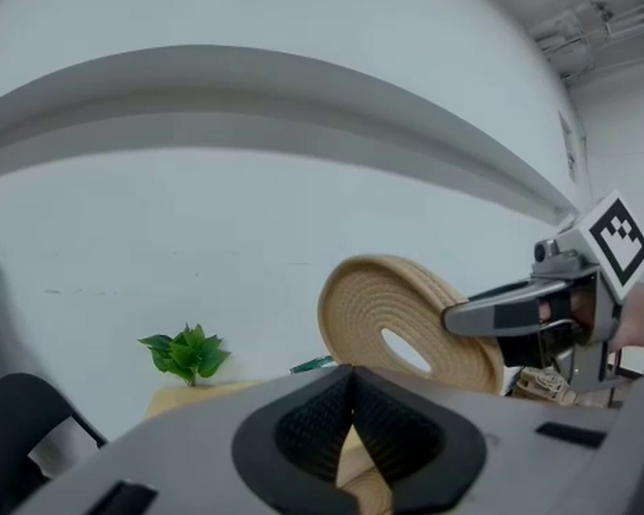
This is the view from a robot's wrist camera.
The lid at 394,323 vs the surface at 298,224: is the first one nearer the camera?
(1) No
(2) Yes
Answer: 2
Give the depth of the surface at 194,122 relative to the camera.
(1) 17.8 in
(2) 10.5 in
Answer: 1
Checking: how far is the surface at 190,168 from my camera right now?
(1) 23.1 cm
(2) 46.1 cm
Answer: 2
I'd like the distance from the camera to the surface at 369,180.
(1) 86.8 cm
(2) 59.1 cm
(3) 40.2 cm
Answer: 2
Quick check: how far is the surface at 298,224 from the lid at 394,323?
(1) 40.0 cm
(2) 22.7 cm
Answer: 1
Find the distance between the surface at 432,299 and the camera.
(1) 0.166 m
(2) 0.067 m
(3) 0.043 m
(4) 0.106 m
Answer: 1
